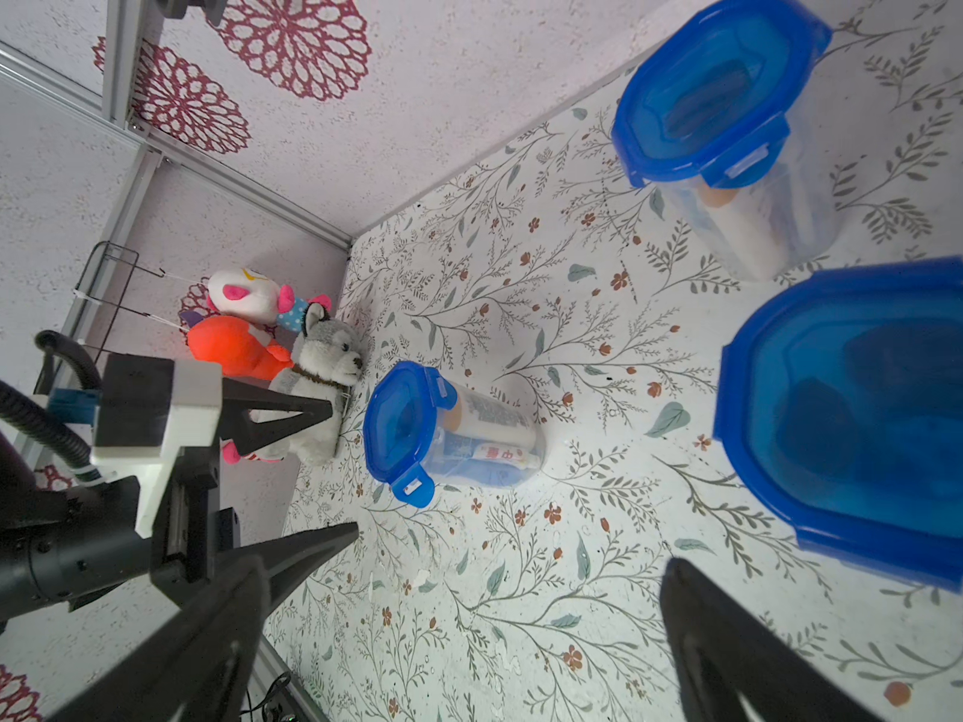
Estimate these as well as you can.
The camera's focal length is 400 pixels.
Operator: Given the gripper's current pointing direction, how far ahead of the fingertips is the lid at (x=704, y=103)? Round it.
Robot: 7 inches.
